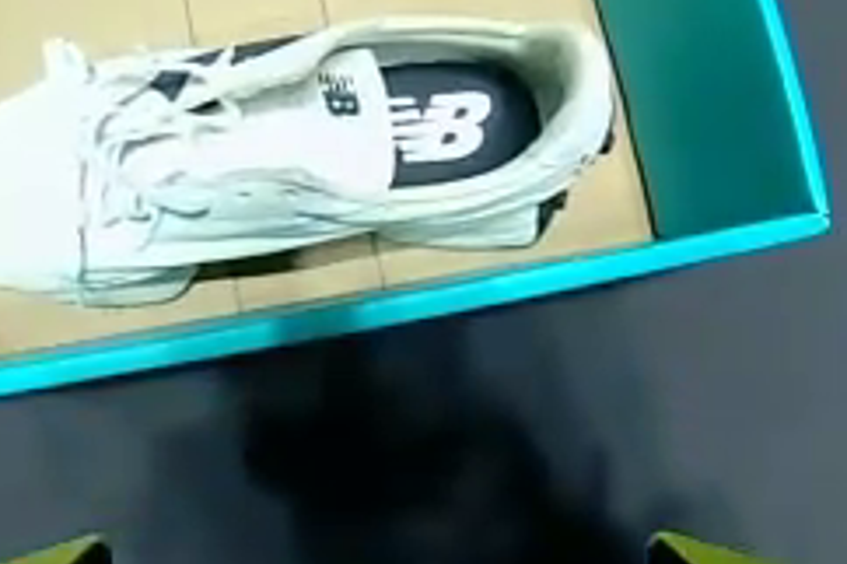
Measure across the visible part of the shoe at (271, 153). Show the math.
True size ≈ 7.7 cm
Edges: (263, 42), (278, 251)
Size in pixels = sqrt((278 - 263)^2 + (251 - 42)^2) = 210 px
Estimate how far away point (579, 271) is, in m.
0.220
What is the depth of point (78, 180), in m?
0.265
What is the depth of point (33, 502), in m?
0.337
